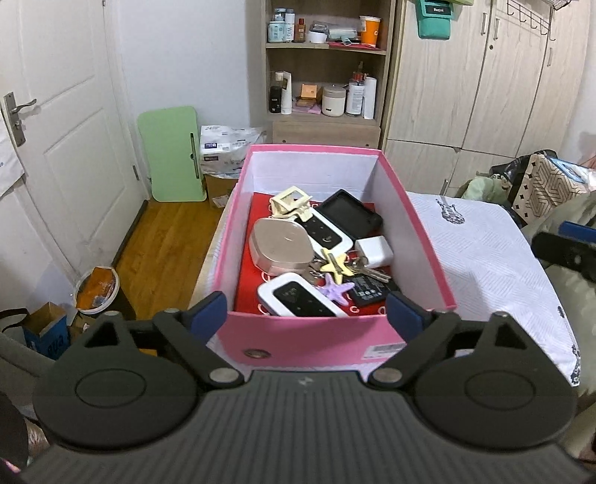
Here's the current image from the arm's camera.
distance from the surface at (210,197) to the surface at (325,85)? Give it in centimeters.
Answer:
89.3
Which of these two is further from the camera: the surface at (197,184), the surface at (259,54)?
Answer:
surface at (197,184)
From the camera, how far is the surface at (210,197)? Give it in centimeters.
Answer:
155.4
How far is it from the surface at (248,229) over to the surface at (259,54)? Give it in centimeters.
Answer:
121.1
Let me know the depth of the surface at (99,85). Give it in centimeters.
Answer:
101.0
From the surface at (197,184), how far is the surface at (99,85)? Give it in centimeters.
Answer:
87.2
